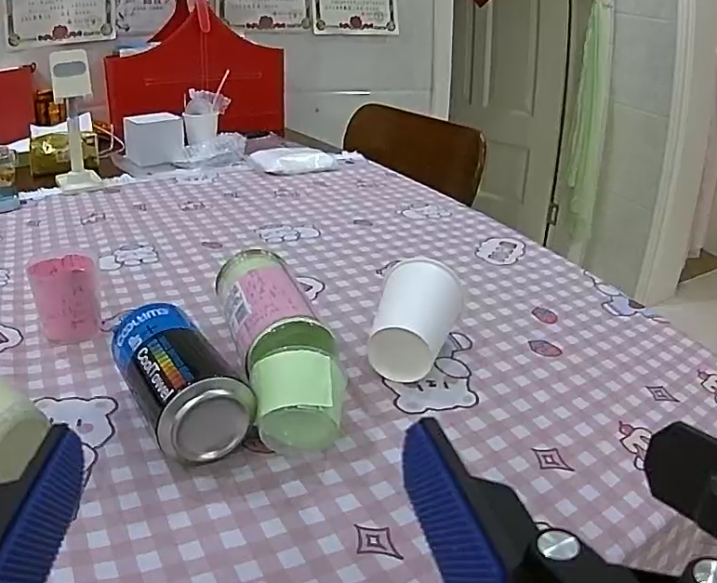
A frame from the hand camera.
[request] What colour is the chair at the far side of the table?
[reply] The chair is brown.
[request] Please verify whether the lens is less than 20 cm from the table at 590,406. (yes/no)
[reply] no
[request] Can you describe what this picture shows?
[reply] A robot gripper reaches over a table with a checked cartoon tablecloth, where several cups and cylindrical containers sit in front of a red holder, a chair and a door.
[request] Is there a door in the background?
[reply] Yes, there is a door in the background.
[request] Please report the distance between the lens and the spot at 283,351.
[reply] Roughly 36.6 cm from the viewpoint.
